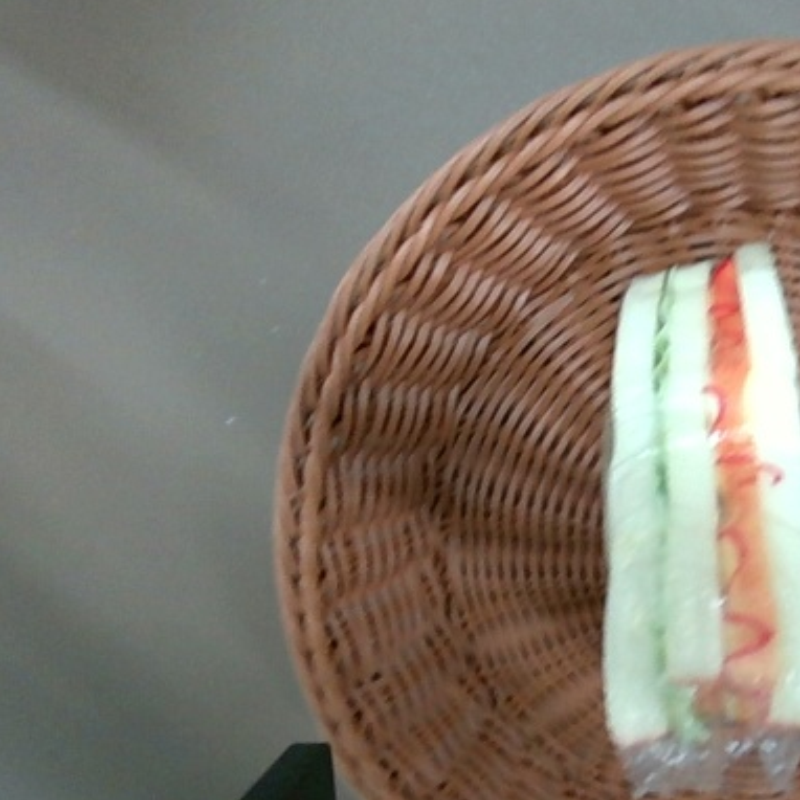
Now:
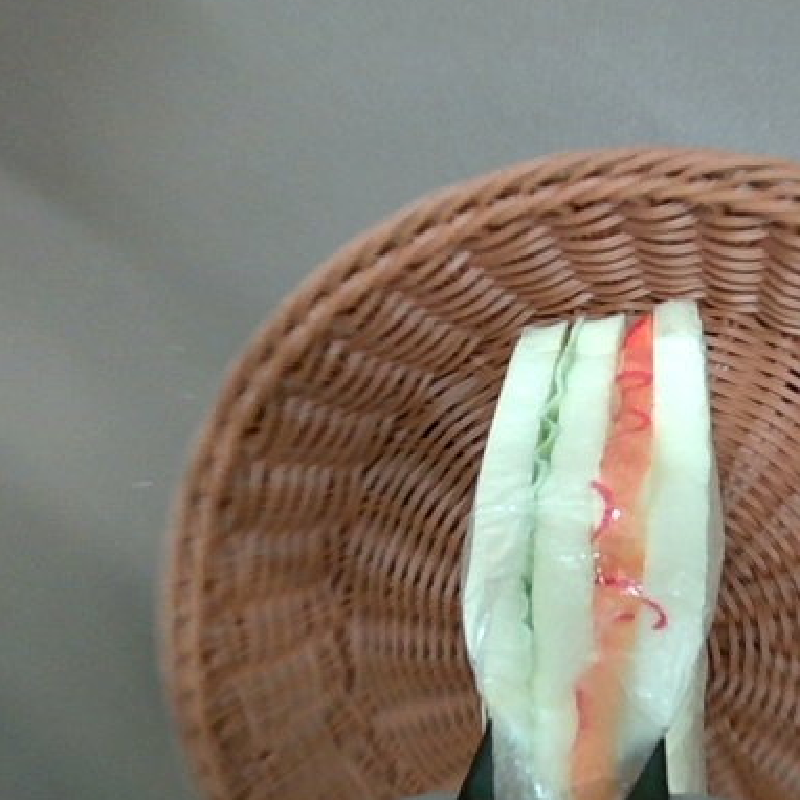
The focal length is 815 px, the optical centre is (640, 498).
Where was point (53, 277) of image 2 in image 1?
[136, 215]
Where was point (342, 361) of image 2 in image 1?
[448, 275]
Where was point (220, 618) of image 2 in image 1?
[331, 539]
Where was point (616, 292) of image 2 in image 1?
[713, 200]
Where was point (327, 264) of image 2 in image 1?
[441, 172]
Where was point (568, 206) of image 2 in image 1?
[680, 104]
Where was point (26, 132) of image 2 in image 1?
[105, 69]
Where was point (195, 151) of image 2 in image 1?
[277, 81]
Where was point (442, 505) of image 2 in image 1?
[540, 426]
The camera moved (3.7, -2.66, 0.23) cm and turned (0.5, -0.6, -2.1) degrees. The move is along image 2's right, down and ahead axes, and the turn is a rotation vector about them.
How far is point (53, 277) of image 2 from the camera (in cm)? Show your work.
In image 1: (136, 215)
Lens distortion: small
With the camera's turn undone = (136, 215) rotated by (-0.5, 0.6, 2.1) degrees = (160, 207)
Parallax in x = 160 - 53 = 107 px
Pixels from centre = 160 - 640 = -480 px
Depth = (focal length * move right - pixels from centre * move ahead) / parallax = (815 * 3.7 - (-480) * 0.23) / 107 = (3015.5 - (-110.4)) / 107 = 3125.9 / 107 = 29.2 cm
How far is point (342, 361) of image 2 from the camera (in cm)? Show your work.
In image 1: (448, 275)
Lens distortion: small
With the camera's turn undone = (448, 275) rotated by (-0.5, 0.6, 2.1) degrees = (466, 276)
Parallax in x = 466 - 342 = 124 px
Pixels from centre = 466 - 640 = -174 px
Depth = (focal length * move right - pixels from centre * move ahead) / parallax = (815 * 3.7 - (-174) * 0.23) / 124 = (3015.5 - (-40.02)) / 124 = 3055.52 / 124 = 24.6 cm
